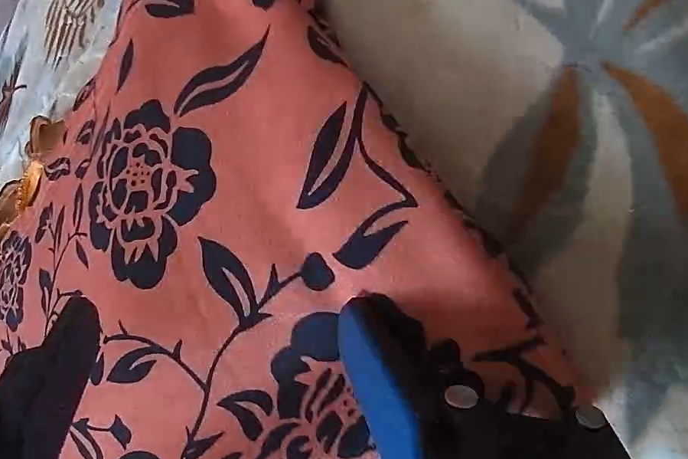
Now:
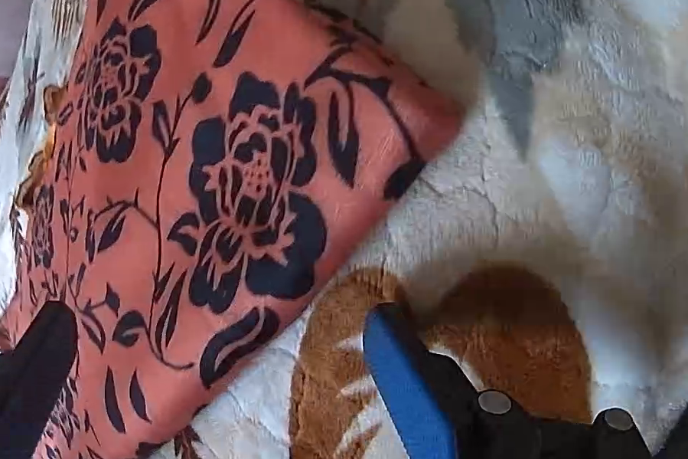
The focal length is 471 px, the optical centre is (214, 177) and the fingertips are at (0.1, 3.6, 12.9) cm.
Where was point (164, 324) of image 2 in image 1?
out of view
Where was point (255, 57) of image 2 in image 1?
[402, 281]
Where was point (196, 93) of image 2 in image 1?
[306, 276]
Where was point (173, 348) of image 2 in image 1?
out of view
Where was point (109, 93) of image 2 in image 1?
[135, 197]
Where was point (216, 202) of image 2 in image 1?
[301, 400]
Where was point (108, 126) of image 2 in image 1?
[129, 238]
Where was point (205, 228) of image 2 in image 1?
[277, 420]
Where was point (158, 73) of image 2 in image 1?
[211, 200]
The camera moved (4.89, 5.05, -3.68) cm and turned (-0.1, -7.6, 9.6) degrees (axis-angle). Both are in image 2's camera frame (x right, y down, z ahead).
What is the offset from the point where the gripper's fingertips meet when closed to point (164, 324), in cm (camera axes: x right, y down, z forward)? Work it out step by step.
Same point in image 1: out of view, so can't triangulate
Depth ~ 16.5 cm
Right of the camera ~ -1.8 cm
Down from the camera ~ 5.3 cm
Offset = (right, down, depth) - fingertips = (-1.8, 5.3, 16.5) - (0.1, 3.6, 12.9) = (-1.9, 1.7, 3.6) cm
Is that point where the fingertips would close? no
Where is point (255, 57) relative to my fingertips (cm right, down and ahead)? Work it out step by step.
Same point in image 1: (402, 281)
Lens distortion: large, but it has little effect on this depth
With the camera's turn undone = (402, 281) rotated by (0.1, 7.6, -9.6) degrees = (495, 247)
Parallax in x = 495 - 255 = 240 px
Pixels from centre = 495 - 214 = 281 px
Depth = (focal length * move right - pixels from centre * move ahead) / parallax = (471 * 4.89 - 281 * (-3.68)) / 240 = (2303.19 - (-1034.08)) / 240 = 3337.27 / 240 = 13.9 cm
Right of the camera ~ 1.3 cm
Down from the camera ~ -3.7 cm
Offset = (right, down, depth) - fingertips = (1.3, -3.7, 13.9) - (0.1, 3.6, 12.9) = (1.2, -7.3, 1.0) cm
Is that point where the fingertips would close? no
